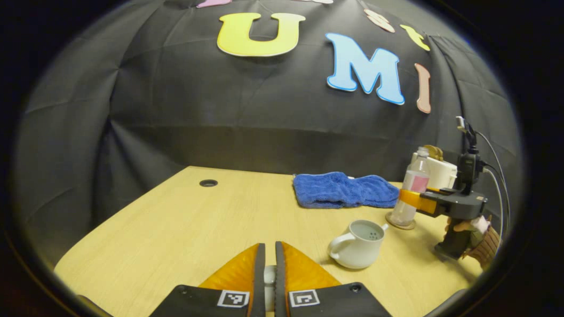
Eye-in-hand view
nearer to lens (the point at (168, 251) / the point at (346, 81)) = the point at (168, 251)
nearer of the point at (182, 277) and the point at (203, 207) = the point at (182, 277)
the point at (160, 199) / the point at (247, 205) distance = 9 in
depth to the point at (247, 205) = 16 in
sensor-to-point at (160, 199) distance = 13 in
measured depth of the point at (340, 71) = 22 in
